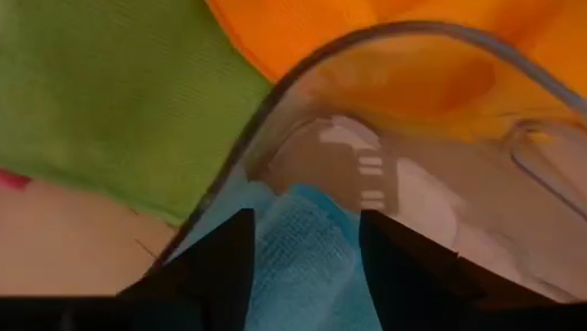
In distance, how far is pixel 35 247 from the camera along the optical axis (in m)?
0.17

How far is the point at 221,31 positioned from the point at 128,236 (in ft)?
0.33

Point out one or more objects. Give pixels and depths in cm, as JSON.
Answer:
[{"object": "blue towel", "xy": [296, 287], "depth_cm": 12.6}]

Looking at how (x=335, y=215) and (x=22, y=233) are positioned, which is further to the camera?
(x=22, y=233)

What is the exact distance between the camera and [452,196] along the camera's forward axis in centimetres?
17.1

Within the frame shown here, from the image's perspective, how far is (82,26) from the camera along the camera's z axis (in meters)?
0.12

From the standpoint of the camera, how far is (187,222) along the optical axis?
16.1cm

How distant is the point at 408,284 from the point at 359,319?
0.07 metres

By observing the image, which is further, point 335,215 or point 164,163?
point 164,163

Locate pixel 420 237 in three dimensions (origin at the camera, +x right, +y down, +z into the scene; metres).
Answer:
(0.029, 0.017, 0.086)

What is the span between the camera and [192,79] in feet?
0.49

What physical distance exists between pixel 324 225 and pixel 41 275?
0.14 meters

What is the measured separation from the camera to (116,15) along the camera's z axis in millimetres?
125

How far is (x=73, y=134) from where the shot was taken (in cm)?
13.7

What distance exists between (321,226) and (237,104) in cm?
6.5

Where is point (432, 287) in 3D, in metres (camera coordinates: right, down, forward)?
(0.026, 0.023, 0.070)

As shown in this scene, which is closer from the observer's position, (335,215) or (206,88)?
(335,215)

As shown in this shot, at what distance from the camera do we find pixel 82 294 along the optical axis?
0.560 feet
